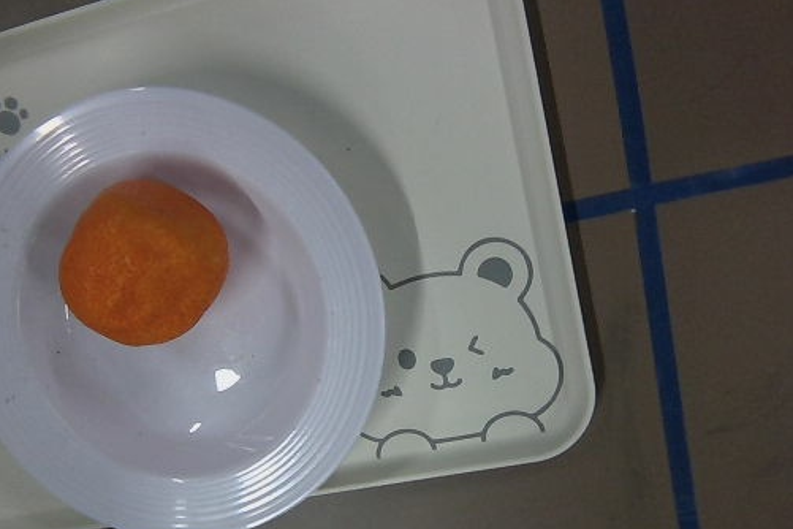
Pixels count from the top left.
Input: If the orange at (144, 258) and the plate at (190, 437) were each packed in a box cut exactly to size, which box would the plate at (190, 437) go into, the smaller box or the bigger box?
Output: the bigger box
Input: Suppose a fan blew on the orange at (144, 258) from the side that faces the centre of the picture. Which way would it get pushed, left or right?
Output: left
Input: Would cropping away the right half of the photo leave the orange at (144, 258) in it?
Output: yes
